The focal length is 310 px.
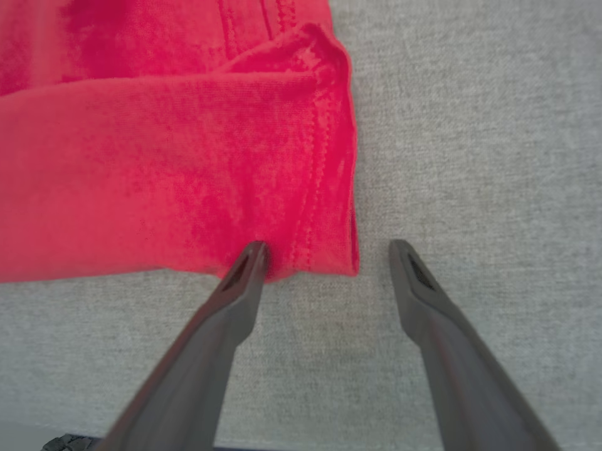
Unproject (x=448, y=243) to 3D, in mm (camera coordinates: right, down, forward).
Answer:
(48, 6, 98)

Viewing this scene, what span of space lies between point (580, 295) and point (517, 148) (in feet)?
0.166

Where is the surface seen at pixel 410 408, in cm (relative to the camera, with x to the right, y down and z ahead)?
(3.9, 6.6, 10.9)

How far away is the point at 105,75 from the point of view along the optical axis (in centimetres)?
12.1

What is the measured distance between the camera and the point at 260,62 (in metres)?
0.107

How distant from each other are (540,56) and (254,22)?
0.094m

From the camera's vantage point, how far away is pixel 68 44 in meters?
0.122

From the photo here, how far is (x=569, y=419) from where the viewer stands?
0.320 ft

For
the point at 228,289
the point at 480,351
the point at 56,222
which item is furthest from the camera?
the point at 56,222

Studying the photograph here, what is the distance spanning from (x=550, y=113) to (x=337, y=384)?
0.115m

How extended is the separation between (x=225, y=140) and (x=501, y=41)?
0.096 metres

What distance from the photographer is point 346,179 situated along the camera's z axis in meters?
0.101

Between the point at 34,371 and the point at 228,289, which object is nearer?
the point at 228,289

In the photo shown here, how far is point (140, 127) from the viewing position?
0.113 m

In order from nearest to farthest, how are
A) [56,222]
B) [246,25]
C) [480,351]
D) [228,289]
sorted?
[480,351] → [228,289] → [246,25] → [56,222]

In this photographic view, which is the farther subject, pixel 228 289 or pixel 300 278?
pixel 300 278

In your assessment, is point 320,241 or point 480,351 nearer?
point 480,351

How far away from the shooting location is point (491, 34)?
9.4 cm

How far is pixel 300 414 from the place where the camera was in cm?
11.9

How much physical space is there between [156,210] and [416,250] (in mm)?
95

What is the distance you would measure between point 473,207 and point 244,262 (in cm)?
7.5

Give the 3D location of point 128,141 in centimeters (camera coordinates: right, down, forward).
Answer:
(-6.3, -3.1, 11.6)

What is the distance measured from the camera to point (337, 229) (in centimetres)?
10.2
